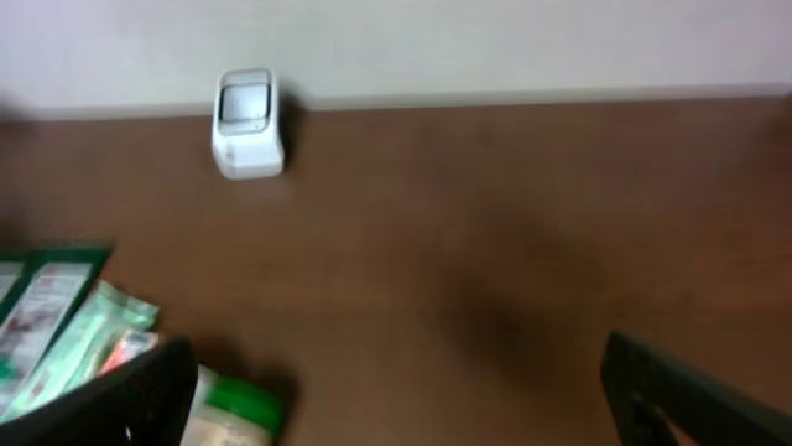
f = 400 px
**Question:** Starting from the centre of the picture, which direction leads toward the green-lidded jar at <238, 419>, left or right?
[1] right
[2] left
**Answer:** [2] left

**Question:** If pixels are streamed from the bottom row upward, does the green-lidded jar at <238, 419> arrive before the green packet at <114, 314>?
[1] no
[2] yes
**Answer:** [2] yes

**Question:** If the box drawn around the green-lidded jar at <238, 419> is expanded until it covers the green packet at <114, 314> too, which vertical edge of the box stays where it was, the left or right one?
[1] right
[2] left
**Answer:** [1] right

